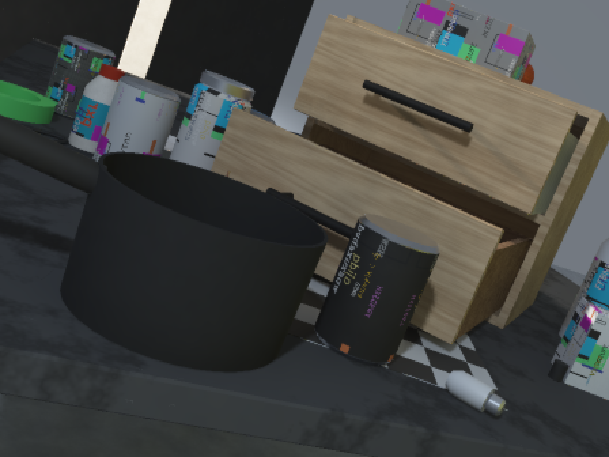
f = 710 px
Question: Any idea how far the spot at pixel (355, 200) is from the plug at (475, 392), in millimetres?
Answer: 234 millimeters

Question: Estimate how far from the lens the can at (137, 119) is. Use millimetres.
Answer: 856 millimeters

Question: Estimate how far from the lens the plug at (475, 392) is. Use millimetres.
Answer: 571 millimeters

